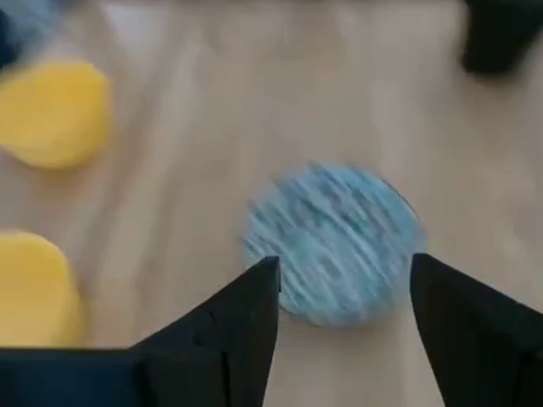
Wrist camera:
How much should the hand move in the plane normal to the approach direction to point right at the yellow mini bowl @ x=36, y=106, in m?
left: 0.292, up: 0.010
